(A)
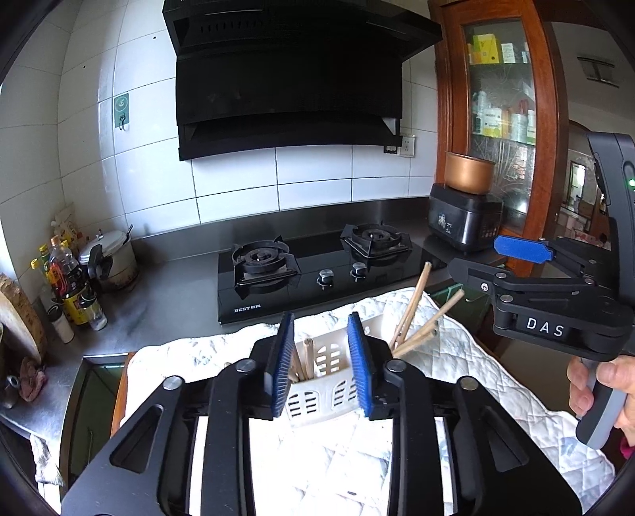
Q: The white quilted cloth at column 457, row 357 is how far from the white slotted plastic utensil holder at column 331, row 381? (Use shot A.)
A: 30.5cm
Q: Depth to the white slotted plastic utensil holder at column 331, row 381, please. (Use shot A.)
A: 26.5cm
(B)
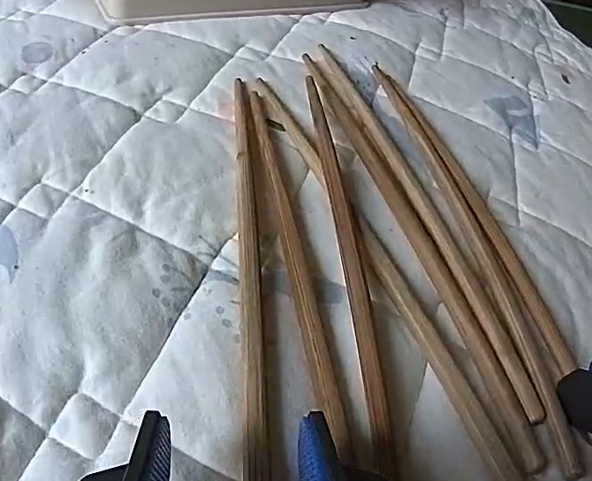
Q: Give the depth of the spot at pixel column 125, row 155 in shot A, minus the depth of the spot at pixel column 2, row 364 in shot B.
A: 51.2cm
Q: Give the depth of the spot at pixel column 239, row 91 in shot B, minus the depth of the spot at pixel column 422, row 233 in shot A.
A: -78.0cm
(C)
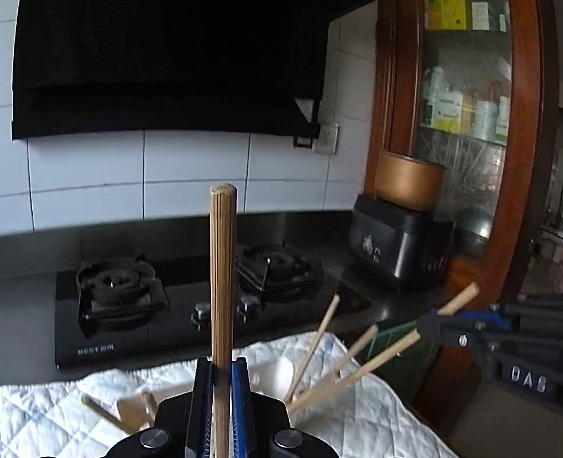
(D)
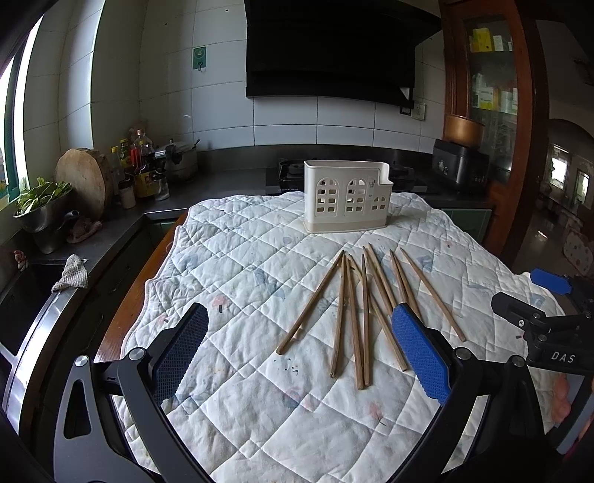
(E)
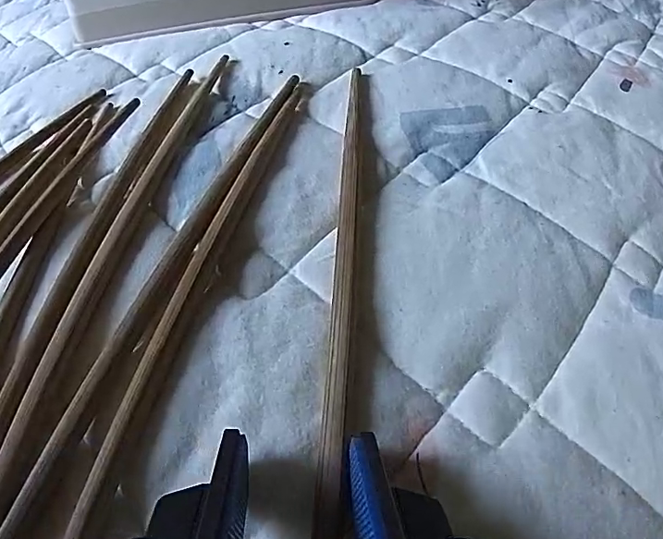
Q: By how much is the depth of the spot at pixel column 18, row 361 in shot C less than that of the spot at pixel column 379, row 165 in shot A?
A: 57.1cm
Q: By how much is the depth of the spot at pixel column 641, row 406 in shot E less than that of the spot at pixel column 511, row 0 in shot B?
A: 34.0cm
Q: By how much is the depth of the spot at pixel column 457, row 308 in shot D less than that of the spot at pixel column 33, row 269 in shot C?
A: 52.8cm
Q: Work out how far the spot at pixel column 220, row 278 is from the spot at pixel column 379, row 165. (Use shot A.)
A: 83.1cm
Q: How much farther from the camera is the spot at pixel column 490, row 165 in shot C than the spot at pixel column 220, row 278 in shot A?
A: 27.1cm
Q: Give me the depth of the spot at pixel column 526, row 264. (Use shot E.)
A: 16.8cm
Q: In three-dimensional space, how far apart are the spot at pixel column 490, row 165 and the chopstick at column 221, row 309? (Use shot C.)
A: 117.7cm
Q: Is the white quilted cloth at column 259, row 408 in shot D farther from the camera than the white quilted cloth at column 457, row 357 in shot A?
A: No
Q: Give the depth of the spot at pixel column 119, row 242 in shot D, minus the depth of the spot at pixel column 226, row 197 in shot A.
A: -37.5cm
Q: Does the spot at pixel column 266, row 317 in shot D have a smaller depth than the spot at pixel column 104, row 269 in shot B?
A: No
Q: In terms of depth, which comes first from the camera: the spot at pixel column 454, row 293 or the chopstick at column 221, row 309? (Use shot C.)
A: The chopstick at column 221, row 309
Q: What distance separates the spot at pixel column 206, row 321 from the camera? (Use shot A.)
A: 56.7cm
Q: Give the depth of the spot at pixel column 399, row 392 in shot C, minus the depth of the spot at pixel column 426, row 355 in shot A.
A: 61.1cm
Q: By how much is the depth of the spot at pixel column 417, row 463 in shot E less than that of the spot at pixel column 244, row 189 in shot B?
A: 7.7cm
